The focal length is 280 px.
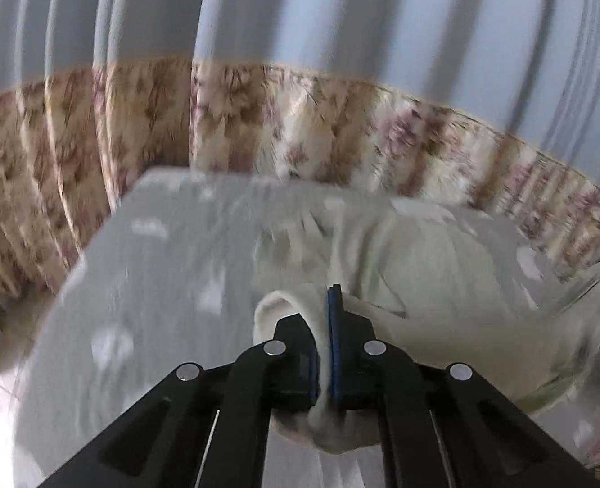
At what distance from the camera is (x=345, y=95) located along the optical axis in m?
0.54

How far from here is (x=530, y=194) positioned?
0.65 m

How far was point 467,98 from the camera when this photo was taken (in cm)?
54.0

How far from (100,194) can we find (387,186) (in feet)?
2.75

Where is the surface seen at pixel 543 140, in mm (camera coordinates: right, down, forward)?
(680, -279, 514)

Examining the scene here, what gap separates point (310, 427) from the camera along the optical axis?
0.261 feet

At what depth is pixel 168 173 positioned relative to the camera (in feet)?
1.83

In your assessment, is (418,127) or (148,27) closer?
(148,27)

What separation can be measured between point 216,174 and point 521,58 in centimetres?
79.7

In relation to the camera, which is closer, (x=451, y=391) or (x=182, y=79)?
(x=451, y=391)

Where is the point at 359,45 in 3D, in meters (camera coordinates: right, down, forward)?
(0.118, -0.410, 0.461)

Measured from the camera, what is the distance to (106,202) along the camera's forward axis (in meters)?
0.71

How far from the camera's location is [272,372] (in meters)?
0.08

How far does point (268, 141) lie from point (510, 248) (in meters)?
0.66

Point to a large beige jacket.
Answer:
(433, 270)

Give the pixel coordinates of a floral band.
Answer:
(239, 117)

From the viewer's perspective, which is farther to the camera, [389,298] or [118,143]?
[118,143]

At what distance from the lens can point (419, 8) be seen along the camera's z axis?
1.286 ft

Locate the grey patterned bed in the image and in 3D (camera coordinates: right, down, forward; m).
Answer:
(149,279), at (-0.211, 0.052, 0.347)

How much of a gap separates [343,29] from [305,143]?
255mm
